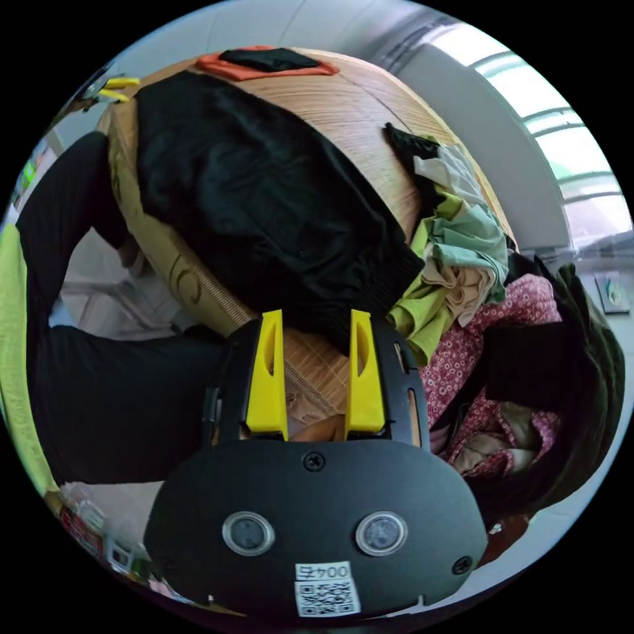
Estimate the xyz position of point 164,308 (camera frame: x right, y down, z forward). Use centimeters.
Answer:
(-65.5, -5.6, 63.1)

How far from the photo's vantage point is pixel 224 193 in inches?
7.70

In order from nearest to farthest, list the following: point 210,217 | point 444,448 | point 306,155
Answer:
point 210,217 < point 306,155 < point 444,448

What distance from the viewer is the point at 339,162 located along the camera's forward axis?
245mm

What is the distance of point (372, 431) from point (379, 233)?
27.2cm

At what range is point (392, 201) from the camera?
0.324 metres

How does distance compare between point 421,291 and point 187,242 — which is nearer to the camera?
point 187,242

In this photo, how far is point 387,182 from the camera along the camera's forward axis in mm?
322

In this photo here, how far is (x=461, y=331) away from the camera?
31.8cm

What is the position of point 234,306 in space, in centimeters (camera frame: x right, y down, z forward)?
(-10.1, -1.9, 21.2)

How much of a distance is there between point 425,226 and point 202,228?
1.337 ft

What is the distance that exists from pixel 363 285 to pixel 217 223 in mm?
203

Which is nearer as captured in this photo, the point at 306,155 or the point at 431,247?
the point at 306,155

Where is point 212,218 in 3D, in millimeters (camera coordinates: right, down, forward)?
(-126, -123, 182)

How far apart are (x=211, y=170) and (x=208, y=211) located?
81mm

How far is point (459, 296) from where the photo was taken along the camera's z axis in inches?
11.31

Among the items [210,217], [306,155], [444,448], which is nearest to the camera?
[210,217]

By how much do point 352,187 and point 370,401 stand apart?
29.8 centimetres

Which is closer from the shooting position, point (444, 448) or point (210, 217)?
point (210, 217)

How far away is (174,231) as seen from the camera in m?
0.186

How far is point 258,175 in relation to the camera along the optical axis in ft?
0.693

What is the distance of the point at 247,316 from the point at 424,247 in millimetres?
342

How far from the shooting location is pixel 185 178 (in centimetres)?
16.1
